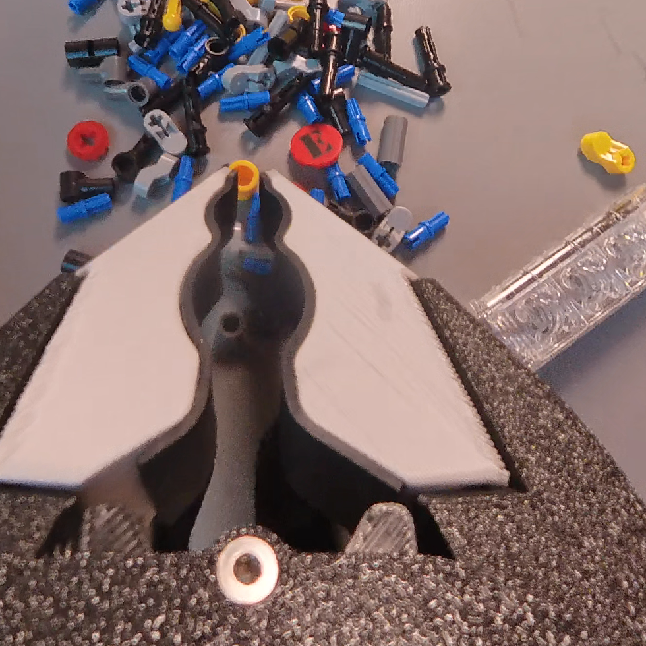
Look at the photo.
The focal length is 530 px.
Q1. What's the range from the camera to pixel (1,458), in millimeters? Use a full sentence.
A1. Pixel (1,458) sits 65 millimeters from the camera.

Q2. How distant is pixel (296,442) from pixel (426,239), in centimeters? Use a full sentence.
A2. Pixel (426,239) and pixel (296,442) are 10.4 centimeters apart.

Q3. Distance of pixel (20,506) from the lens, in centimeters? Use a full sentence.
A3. The distance between the lens and pixel (20,506) is 6.2 centimeters.

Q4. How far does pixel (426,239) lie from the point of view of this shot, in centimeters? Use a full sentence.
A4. The camera is separated from pixel (426,239) by 16.6 centimeters.

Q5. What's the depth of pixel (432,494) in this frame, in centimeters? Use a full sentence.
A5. In camera coordinates, pixel (432,494) has a depth of 7.0 centimeters.

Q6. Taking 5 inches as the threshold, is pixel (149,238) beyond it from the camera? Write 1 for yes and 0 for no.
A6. 0

